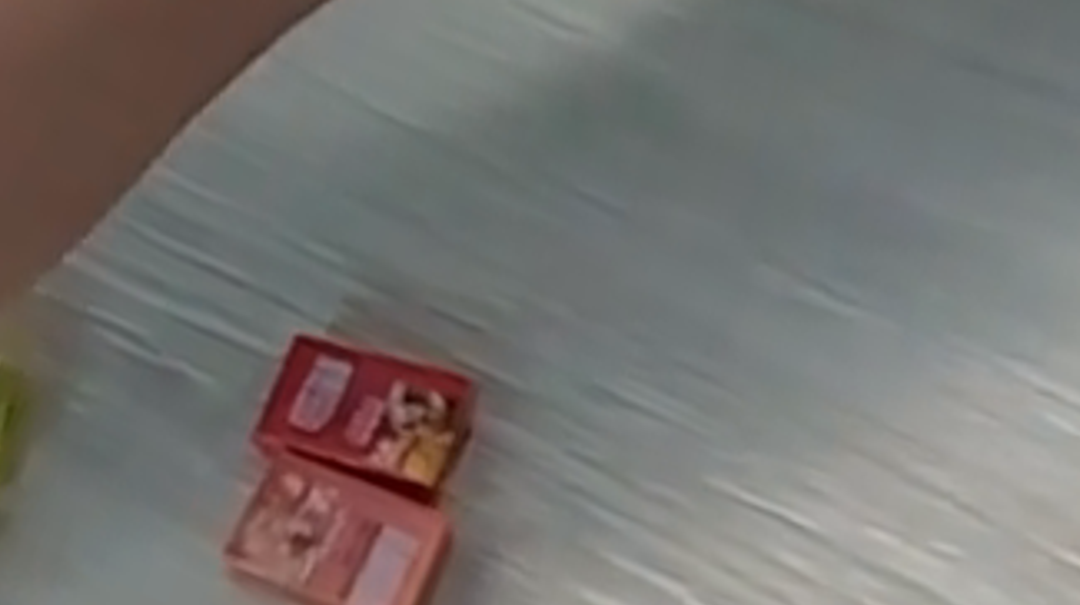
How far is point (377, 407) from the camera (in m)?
0.272
